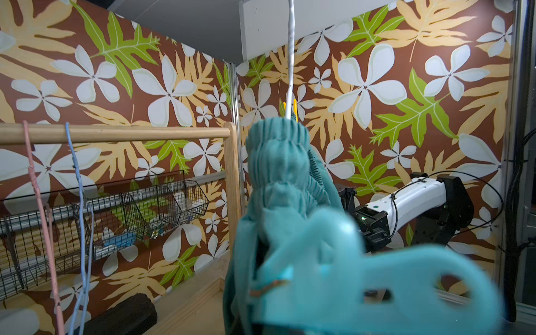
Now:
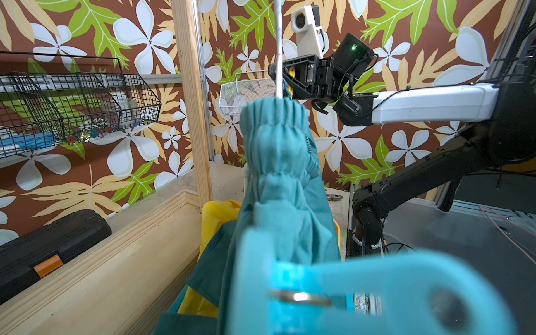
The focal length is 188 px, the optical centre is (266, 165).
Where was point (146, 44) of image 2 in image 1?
[202, 155]
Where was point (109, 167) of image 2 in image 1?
[163, 253]
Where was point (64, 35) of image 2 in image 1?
[154, 160]
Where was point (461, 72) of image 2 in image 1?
[474, 168]
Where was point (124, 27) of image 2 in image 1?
[190, 147]
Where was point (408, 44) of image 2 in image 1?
[414, 147]
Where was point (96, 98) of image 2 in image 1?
[165, 199]
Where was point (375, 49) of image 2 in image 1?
[385, 151]
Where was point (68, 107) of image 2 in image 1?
[147, 208]
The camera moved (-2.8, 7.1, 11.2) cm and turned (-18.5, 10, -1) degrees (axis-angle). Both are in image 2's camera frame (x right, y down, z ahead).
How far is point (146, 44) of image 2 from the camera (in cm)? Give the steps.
Match in image 1: (202, 155)
Lens distortion: small, but non-square pixels can throw off triangulation
Depth by eye ≈ 65.6 cm
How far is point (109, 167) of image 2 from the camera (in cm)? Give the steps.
Match in image 1: (163, 253)
Lens distortion: small, but non-square pixels can throw off triangulation
Depth by eye ≈ 61.6 cm
